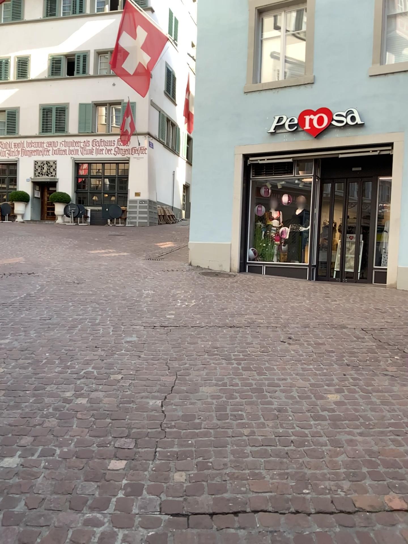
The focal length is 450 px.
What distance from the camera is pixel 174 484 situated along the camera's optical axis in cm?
224

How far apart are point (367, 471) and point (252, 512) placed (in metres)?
0.70

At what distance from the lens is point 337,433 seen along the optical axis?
2.72 m

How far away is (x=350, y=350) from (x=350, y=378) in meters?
0.67

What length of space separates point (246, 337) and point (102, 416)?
2.00m

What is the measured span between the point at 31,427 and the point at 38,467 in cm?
45

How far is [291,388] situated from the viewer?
3.35 metres

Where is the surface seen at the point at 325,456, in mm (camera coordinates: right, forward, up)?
(661, 2480, -1025)

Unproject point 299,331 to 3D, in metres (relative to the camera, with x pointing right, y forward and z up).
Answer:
(1.00, 4.75, -0.64)

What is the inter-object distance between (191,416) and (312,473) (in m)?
0.88

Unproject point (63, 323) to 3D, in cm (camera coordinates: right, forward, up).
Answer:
(-151, 482, -56)

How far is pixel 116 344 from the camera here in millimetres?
4250

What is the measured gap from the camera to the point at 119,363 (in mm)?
3781

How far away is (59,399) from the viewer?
3.10 metres

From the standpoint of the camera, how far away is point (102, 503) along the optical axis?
6.86 ft

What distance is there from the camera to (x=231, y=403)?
3.11 meters

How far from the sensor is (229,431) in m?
2.75
